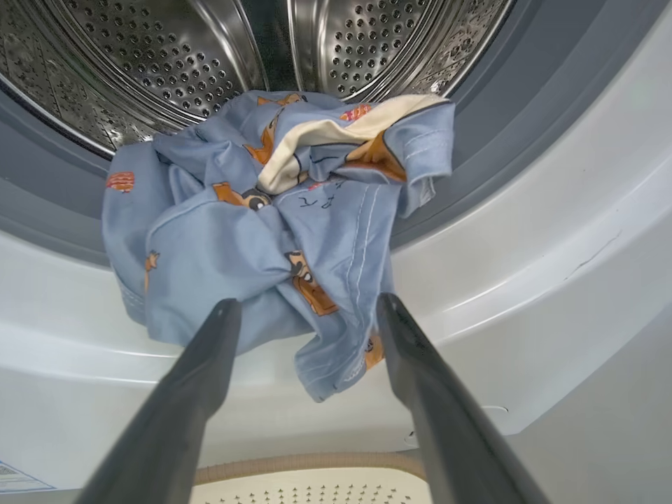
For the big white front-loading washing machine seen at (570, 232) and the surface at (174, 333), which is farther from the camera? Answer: big white front-loading washing machine seen at (570, 232)
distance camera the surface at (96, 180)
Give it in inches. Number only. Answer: 8.0
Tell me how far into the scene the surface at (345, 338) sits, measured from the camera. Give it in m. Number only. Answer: 0.158
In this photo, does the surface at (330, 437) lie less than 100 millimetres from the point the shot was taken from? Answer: no
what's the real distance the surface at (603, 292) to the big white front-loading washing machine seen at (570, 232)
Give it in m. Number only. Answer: 0.055
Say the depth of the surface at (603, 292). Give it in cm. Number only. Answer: 22.1
